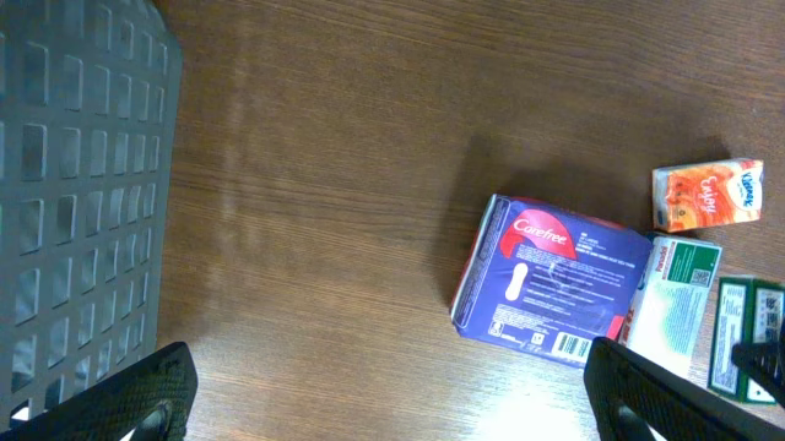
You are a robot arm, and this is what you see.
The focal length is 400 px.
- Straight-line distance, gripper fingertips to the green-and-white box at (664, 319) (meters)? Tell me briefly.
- 0.348 meters, roughly.
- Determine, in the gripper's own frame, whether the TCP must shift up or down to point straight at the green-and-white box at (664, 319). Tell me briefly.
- Move down.
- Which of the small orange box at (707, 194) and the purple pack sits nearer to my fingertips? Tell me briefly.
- the purple pack
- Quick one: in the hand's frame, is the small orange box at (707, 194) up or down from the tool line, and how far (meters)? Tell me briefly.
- It's 0.051 meters down in the gripper's frame.
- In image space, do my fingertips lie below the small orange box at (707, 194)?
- Yes.
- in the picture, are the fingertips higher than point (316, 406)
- Yes.
